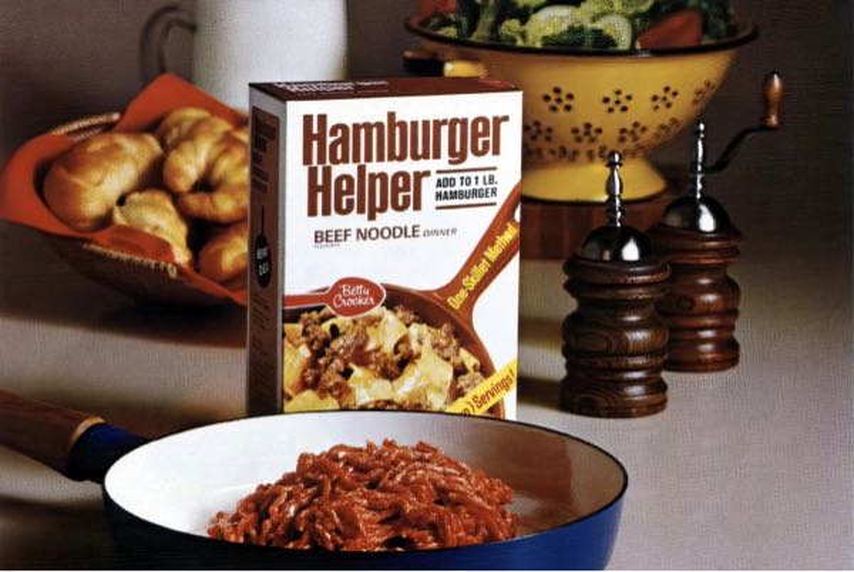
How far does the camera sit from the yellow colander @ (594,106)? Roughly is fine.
178 centimetres
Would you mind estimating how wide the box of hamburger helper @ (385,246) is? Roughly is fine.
16 centimetres
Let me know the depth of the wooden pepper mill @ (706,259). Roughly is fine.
169 centimetres
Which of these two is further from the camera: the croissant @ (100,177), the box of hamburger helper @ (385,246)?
The croissant
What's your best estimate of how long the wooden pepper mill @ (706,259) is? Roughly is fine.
20 centimetres
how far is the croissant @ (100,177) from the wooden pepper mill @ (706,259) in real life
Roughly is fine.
42 centimetres
